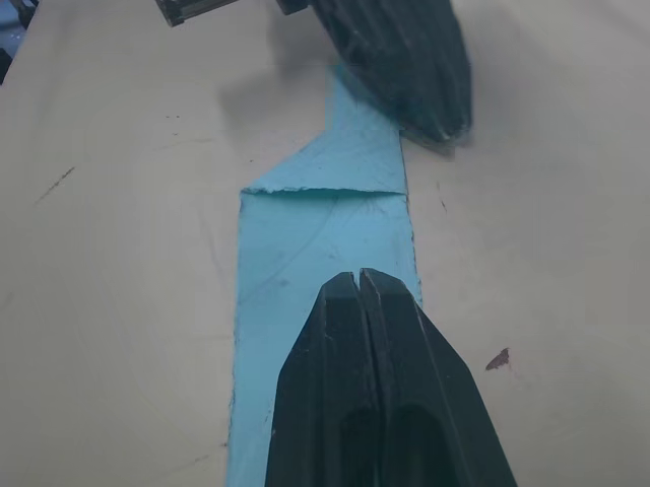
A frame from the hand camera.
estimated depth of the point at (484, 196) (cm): 12.5
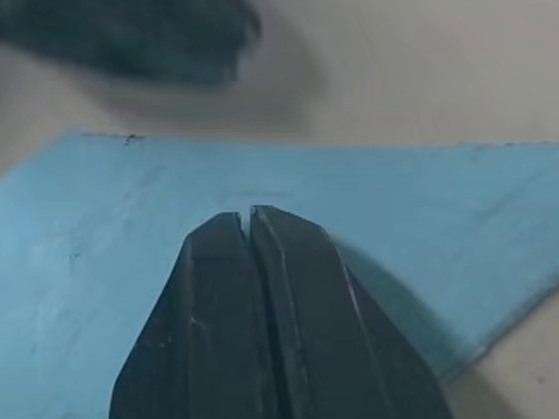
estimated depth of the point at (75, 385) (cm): 10.4
